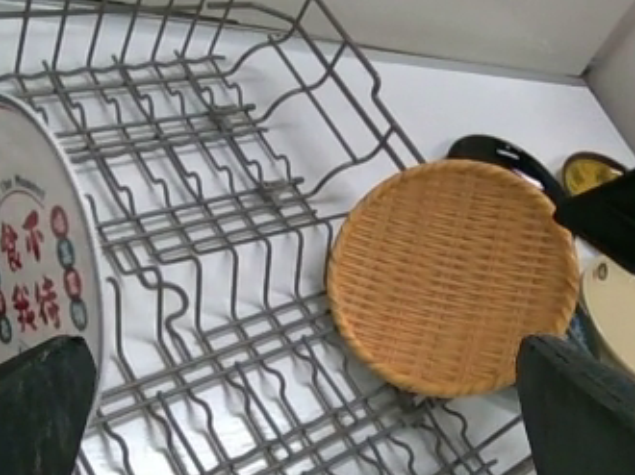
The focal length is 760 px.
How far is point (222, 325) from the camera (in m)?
0.510
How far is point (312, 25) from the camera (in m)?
0.764
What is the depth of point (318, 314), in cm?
55.0
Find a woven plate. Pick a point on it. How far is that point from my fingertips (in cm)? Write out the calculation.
Where the fingertips would meet: pixel (300, 349), depth ≈ 14.9 cm
Woven plate: pixel (451, 264), depth ≈ 54.9 cm
Forward = object depth − fingertip depth = 54.9 − 14.9 = 40.0 cm
Right of the fingertips ≈ 9.4 cm
Down from the fingertips ≈ -1.8 cm
Total distance = √(forward² + right² + down²) = √(40.0² + 9.4² + (-1.8)²) = 41.1 cm
